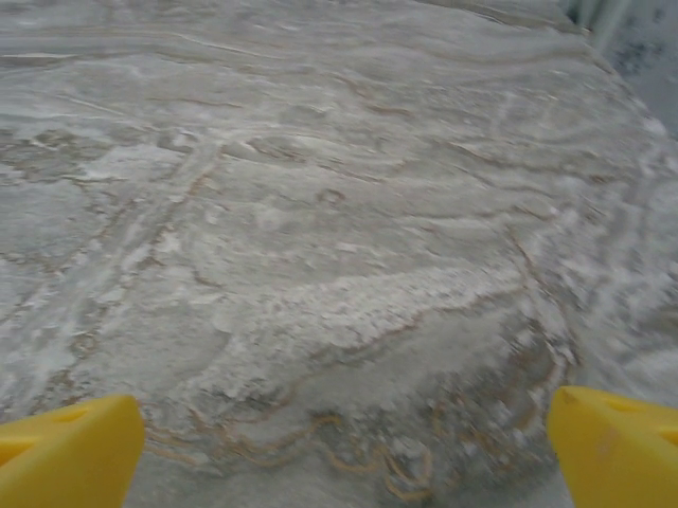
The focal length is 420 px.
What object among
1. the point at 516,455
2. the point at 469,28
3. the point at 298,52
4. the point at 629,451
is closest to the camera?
the point at 629,451

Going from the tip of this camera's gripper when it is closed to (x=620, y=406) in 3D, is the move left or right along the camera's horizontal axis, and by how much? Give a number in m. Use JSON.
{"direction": "right", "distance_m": 0.053}

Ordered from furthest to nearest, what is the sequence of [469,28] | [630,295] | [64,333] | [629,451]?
[469,28] > [630,295] > [64,333] > [629,451]

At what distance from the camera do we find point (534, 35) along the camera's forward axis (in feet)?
1.175

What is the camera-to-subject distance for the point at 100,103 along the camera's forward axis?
10.85 inches

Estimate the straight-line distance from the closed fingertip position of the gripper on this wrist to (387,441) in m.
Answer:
0.072

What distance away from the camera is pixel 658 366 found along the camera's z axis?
0.175 m

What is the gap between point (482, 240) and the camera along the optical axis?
215mm

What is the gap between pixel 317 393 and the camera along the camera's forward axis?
0.538ft

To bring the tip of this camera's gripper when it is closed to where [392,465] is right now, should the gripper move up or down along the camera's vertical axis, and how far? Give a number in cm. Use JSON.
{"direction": "down", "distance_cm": 4.1}

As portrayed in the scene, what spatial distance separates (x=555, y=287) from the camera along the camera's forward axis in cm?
19.9

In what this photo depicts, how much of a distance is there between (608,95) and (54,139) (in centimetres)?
38.1

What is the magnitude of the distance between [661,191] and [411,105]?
6.37 inches

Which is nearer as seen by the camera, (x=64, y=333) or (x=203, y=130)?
(x=64, y=333)

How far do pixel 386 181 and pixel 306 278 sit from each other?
0.080 m

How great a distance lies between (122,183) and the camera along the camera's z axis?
23.1 cm

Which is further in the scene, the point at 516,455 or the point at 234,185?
the point at 234,185

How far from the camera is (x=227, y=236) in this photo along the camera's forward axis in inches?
8.27

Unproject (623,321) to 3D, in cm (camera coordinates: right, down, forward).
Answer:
(13.0, 3.1, 18.8)

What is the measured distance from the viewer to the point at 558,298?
194 mm

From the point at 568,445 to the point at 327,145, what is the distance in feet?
0.683

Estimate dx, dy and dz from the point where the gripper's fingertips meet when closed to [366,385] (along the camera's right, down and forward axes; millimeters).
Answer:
(9, 17, 73)

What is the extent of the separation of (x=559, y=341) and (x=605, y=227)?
0.083m

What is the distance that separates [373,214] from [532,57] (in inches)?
8.90

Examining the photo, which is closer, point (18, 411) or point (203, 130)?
point (18, 411)

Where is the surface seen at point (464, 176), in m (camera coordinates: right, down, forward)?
(0.073, -0.046, 0.244)

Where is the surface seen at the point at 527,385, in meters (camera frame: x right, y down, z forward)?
(0.077, 0.054, 0.169)
